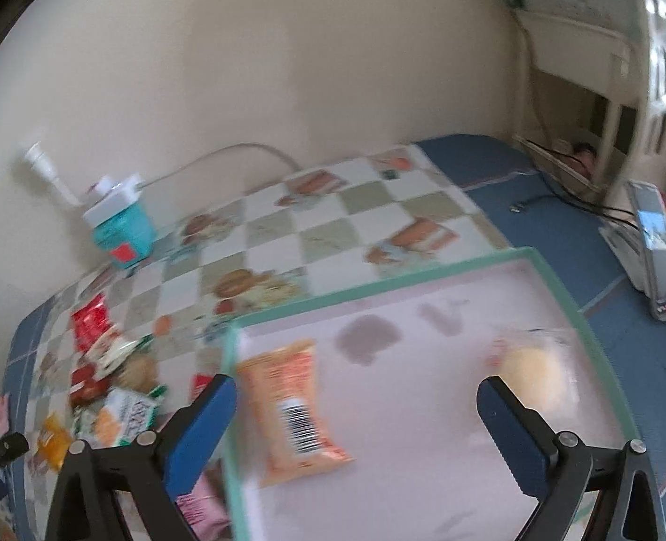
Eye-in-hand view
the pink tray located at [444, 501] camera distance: 5 inches.
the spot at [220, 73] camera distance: 13 inches.
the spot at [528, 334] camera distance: 7 inches.
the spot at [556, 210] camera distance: 12 inches.
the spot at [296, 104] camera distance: 15 inches.
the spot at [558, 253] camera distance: 10 inches.
